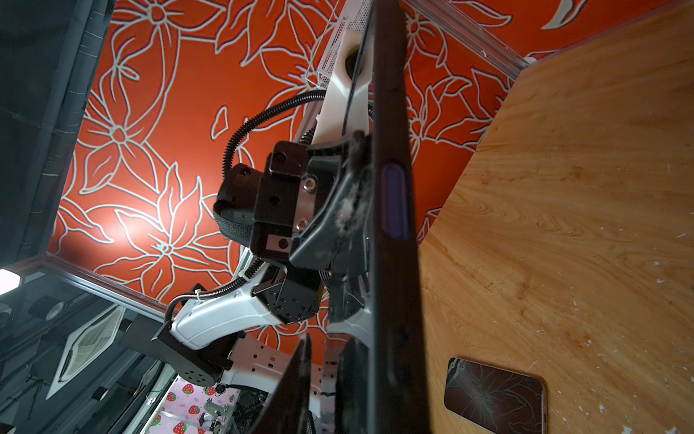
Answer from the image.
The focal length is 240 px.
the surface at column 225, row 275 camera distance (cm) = 72.6
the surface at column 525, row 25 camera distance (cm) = 53.0
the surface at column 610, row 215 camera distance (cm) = 30.1
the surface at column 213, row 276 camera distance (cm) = 72.4
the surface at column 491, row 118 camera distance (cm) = 67.5
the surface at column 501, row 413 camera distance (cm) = 30.7
